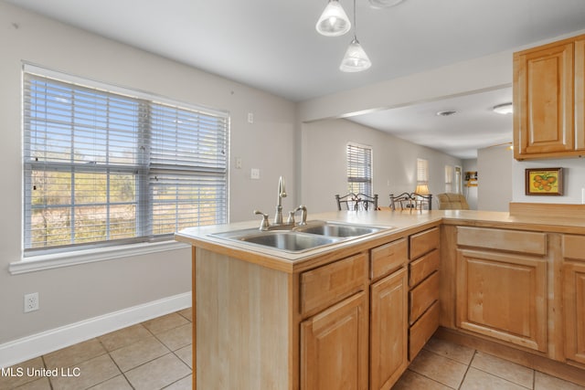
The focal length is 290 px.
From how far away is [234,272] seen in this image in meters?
1.12

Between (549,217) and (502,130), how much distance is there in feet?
15.1

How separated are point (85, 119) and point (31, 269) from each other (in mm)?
1129

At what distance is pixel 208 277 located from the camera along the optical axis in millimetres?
1257

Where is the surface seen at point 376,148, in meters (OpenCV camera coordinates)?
(1.67, -0.93, 5.71)

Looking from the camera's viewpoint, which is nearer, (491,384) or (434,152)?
(491,384)

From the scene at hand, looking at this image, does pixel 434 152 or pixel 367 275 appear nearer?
pixel 367 275

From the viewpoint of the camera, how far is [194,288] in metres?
1.35

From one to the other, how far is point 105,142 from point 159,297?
1.41 metres

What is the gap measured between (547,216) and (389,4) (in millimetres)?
1903

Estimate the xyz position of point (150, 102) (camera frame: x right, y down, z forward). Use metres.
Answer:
(-1.28, -0.83, 2.57)

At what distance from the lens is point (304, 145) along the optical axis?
12.9ft

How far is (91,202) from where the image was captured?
2.24 m

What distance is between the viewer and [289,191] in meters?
3.88

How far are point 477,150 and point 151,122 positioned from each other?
8.67 meters

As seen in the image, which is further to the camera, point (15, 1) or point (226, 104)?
point (226, 104)

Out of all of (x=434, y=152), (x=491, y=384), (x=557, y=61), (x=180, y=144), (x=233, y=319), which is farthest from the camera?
(x=434, y=152)

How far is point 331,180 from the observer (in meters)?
4.62

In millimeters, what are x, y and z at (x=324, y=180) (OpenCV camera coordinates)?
(511, -230, 4492)

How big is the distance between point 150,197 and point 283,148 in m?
1.79

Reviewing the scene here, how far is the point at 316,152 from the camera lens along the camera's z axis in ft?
14.1

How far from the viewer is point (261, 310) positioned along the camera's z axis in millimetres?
1004

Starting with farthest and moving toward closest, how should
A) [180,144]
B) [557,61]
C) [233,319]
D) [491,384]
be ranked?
[180,144] > [557,61] > [491,384] > [233,319]
